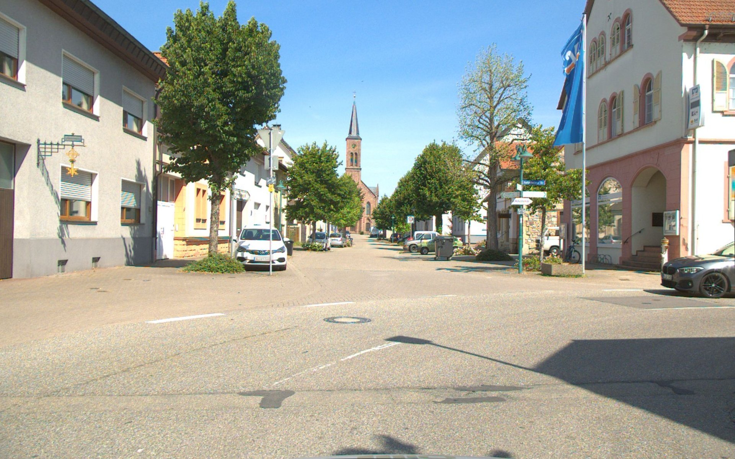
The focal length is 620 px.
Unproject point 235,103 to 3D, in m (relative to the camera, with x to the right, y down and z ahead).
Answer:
(-4.76, -4.03, 21.26)

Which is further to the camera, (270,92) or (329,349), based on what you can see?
(270,92)

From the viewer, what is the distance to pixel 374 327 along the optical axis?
924cm

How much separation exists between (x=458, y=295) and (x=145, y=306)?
6733 millimetres

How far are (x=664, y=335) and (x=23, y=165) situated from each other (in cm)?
1456

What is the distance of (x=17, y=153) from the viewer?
15.2 m

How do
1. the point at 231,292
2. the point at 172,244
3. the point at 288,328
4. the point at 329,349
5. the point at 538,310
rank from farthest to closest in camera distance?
the point at 172,244 > the point at 231,292 > the point at 538,310 > the point at 288,328 > the point at 329,349

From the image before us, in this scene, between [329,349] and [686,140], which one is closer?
[329,349]

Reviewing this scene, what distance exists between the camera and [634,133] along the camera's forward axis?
1027 inches

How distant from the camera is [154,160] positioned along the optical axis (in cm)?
2375

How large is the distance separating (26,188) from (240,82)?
6.45 metres

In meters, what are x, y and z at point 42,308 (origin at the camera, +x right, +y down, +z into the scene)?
(-5.60, 1.33, 10.45)

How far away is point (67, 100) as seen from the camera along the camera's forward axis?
17.4 metres

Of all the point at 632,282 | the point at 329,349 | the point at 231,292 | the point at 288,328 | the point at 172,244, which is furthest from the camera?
the point at 172,244

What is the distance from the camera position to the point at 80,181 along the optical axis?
18.1 metres

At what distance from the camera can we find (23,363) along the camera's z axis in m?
6.50

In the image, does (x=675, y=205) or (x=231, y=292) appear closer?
(x=231, y=292)

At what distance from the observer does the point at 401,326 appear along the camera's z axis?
30.8ft

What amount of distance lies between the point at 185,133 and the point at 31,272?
579 centimetres

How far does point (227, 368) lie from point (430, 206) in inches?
2024

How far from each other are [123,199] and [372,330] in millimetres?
15103

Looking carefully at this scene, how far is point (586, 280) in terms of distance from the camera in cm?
1863

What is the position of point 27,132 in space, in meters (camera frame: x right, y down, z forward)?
(-8.37, -2.16, 14.94)
